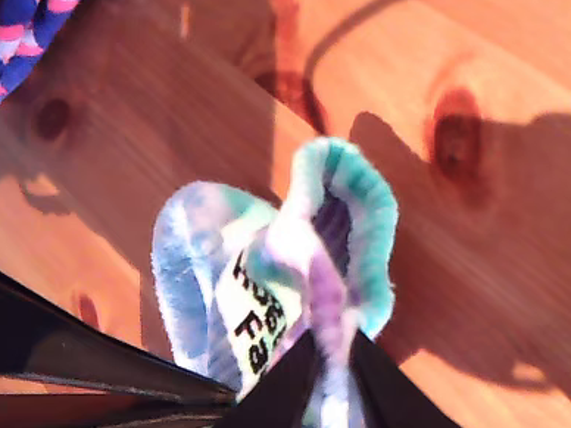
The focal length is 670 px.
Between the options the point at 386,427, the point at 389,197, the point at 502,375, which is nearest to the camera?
the point at 386,427

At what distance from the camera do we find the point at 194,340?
0.220 meters

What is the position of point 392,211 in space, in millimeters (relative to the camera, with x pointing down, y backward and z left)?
(-1, -147, -24)

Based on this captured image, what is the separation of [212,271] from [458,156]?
0.270 feet

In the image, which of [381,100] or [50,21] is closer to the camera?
[381,100]

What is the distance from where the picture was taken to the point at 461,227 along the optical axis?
0.174m

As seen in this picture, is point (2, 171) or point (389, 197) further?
point (2, 171)

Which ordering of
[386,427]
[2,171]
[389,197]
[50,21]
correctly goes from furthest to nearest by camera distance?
1. [2,171]
2. [50,21]
3. [389,197]
4. [386,427]

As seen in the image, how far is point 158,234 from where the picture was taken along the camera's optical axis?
0.219 metres

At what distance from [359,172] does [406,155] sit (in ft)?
0.106

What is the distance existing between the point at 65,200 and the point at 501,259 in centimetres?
19.7

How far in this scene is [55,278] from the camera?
1.007 feet

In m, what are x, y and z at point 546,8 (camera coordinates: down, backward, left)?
(-0.048, -0.154, -0.061)

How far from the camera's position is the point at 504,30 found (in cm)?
16.1

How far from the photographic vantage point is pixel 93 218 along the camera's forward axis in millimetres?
283

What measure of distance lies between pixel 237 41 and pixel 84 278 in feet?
0.431

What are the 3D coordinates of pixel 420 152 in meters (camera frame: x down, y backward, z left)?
(-0.017, -0.180, -0.037)

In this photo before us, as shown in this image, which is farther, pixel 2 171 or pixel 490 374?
pixel 2 171

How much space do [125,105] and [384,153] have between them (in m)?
0.118

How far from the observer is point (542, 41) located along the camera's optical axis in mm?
155

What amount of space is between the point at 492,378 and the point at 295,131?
9.2 centimetres

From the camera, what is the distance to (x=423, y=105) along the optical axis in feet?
0.582

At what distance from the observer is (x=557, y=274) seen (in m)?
0.159
